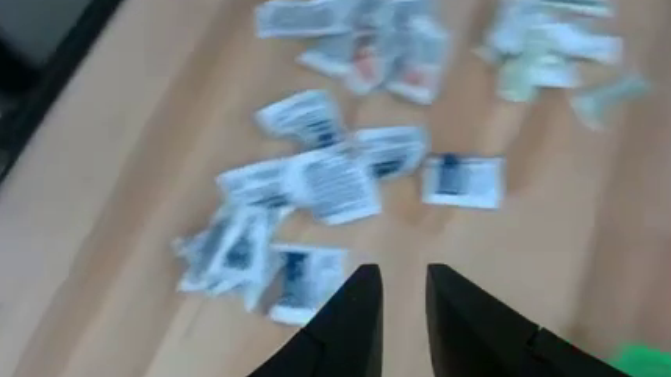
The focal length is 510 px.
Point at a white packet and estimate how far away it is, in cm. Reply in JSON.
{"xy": [460, 179], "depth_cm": 34.6}
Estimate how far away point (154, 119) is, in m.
0.340
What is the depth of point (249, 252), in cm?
31.7
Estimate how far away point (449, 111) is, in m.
0.361
